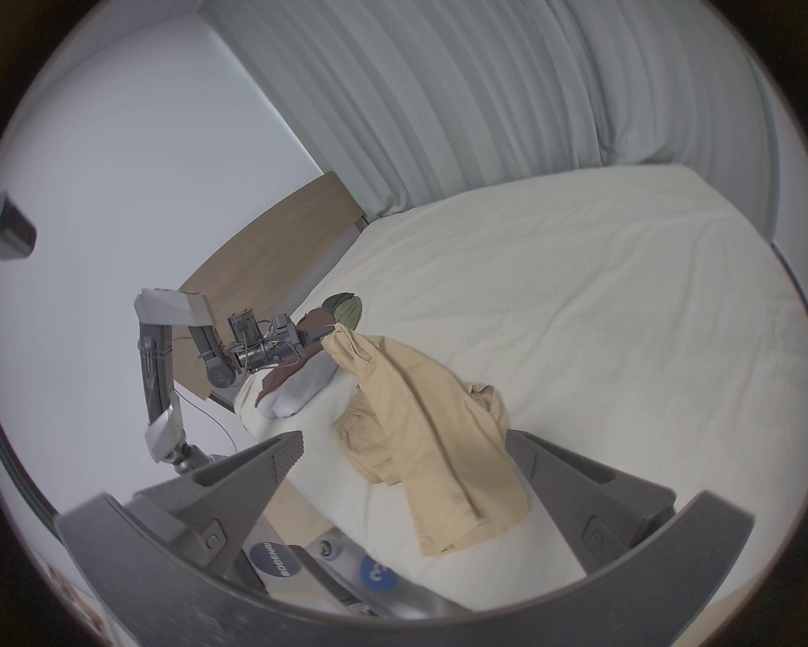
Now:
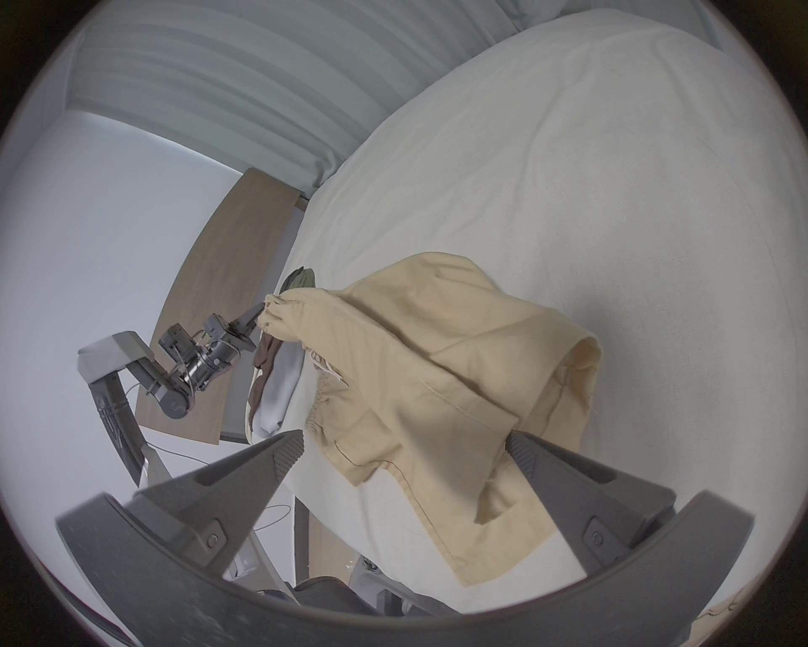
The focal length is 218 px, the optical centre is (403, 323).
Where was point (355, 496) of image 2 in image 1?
[363, 490]
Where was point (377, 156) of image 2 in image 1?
[447, 231]
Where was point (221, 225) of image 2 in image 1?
[288, 212]
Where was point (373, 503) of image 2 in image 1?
[376, 497]
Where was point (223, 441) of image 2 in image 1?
[210, 400]
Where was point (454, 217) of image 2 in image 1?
[492, 339]
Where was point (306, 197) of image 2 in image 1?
[366, 220]
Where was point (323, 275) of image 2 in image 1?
[372, 312]
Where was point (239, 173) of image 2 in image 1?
[320, 171]
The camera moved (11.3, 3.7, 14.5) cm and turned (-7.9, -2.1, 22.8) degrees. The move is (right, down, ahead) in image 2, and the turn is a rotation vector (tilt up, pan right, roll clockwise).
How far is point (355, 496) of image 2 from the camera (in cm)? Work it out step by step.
In image 1: (363, 490)
Lens distortion: too large to triangulate
Estimated depth ≈ 23.4 cm
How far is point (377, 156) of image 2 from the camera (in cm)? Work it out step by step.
In image 1: (447, 231)
Lens distortion: too large to triangulate
Estimated depth ≈ 62.1 cm
